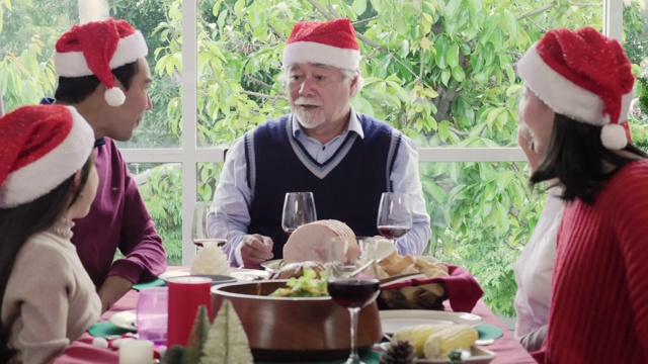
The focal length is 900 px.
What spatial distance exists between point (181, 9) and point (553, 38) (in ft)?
9.74

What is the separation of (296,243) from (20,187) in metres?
0.75

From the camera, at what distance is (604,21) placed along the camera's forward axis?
4715mm

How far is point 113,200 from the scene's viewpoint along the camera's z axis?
3.06 m

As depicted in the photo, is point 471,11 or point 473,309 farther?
point 471,11

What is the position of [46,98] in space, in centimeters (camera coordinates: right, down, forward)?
(-92, -28, 296)

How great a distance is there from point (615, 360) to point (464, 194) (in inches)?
116

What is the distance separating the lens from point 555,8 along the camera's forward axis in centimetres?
471

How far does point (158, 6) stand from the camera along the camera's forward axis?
4770mm

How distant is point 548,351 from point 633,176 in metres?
0.42

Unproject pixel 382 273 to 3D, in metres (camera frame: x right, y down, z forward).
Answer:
(0.13, 0.21, 2.07)

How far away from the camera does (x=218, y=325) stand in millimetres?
1268

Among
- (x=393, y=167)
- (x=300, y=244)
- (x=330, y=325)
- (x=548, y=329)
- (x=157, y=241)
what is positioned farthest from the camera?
(x=393, y=167)

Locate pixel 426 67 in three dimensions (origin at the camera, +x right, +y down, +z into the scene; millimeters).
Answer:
(544, -608, 4742)

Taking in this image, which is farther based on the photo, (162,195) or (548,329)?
(162,195)

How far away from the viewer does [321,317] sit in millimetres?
1565

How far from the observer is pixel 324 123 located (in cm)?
356

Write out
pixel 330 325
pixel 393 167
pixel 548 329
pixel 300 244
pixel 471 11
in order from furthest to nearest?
pixel 471 11 > pixel 393 167 > pixel 300 244 > pixel 548 329 > pixel 330 325

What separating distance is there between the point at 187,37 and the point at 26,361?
3.08 meters

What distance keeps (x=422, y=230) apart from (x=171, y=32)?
6.91 feet

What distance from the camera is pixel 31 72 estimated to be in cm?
482

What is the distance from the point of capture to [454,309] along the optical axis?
82.9 inches

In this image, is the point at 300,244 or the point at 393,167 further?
the point at 393,167
